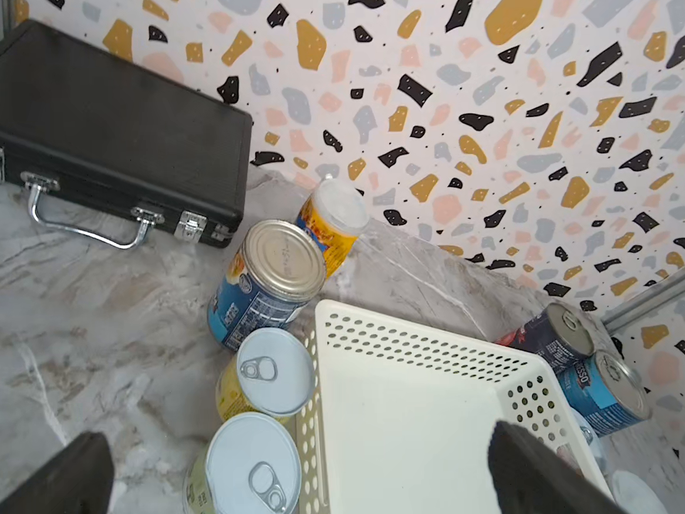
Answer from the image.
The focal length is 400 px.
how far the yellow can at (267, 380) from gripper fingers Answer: The yellow can at (267, 380) is 25.0 cm away.
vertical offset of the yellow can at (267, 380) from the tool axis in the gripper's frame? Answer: Shift 17.2 cm down.
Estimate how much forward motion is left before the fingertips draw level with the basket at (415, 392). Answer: Estimated 27.8 cm.
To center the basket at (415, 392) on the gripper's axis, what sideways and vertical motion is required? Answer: Move 13.8 cm right and 29.6 cm down.
